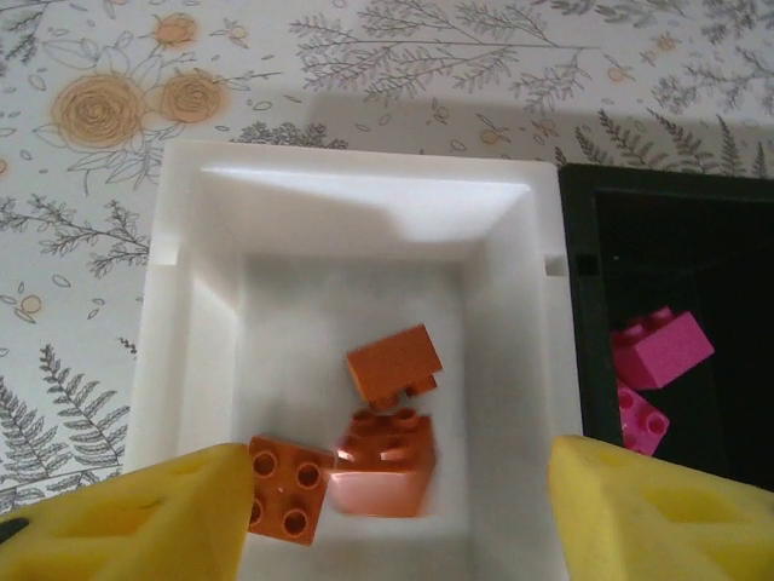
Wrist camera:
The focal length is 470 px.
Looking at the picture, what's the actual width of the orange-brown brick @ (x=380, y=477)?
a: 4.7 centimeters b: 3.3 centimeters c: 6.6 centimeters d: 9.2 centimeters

b

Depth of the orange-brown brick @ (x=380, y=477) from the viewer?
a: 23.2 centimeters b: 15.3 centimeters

b

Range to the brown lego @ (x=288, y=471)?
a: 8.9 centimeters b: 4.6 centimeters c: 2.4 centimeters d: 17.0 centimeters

d

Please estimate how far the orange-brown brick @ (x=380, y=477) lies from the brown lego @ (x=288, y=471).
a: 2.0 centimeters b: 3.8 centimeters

b

